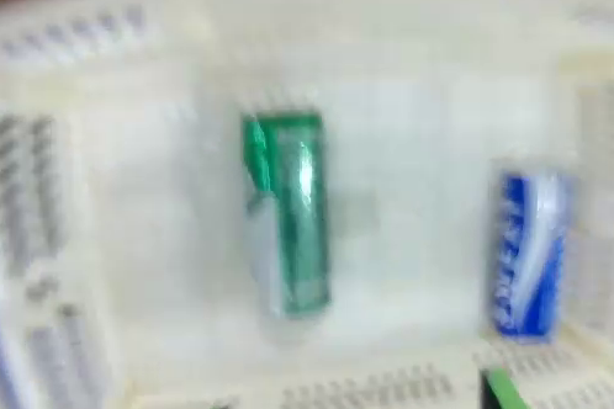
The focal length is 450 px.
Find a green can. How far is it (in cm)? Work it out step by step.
Location: (285, 214)
Edges: (282, 112), (292, 315)
Size in the image = sqrt((292 - 282)^2 + (315 - 112)^2) = 203 px
Physical size ≈ 12.7 cm
Distance = focal length * physical size / size in the image = 450 * 12.7 / 203 = 28.2 cm
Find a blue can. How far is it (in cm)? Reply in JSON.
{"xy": [527, 253], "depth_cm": 30.5}
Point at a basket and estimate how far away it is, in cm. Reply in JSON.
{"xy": [59, 228], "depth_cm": 23.4}
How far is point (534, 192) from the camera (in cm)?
29.3
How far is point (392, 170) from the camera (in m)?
0.318
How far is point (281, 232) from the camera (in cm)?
26.9
